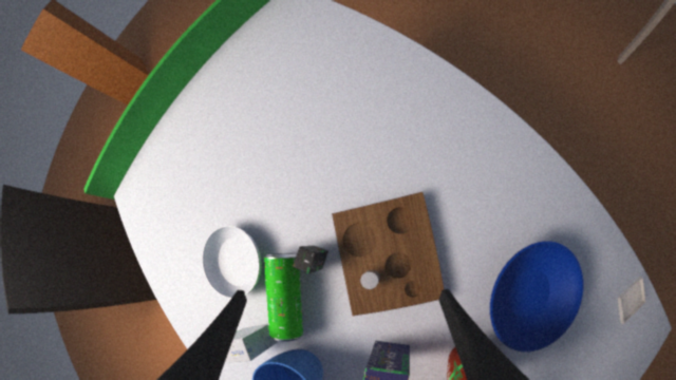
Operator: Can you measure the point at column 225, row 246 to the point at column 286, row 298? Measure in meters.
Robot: approx. 0.169 m
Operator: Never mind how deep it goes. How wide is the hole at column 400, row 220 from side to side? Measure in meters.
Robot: approx. 0.038 m
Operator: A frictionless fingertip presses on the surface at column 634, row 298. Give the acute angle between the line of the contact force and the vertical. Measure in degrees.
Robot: approx. 0°
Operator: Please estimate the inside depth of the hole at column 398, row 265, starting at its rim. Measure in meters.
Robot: approx. 0.009 m
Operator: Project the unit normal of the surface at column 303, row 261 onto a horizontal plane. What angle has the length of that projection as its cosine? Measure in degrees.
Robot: approx. 90°
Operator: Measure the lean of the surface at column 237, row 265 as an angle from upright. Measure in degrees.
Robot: approx. 90°
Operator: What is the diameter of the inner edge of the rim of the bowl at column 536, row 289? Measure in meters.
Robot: approx. 0.154 m
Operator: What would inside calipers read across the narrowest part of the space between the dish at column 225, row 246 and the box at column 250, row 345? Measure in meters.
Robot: approx. 0.057 m
